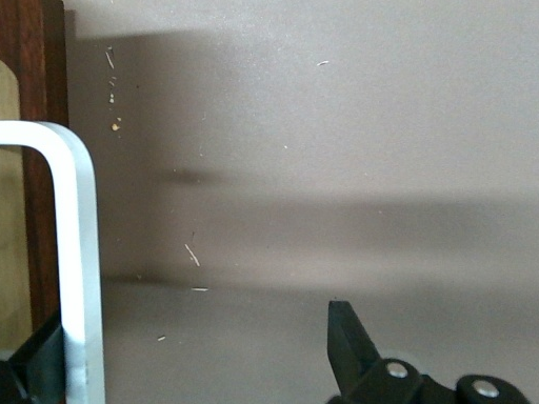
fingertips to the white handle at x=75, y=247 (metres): 0.066
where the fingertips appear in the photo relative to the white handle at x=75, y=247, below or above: below
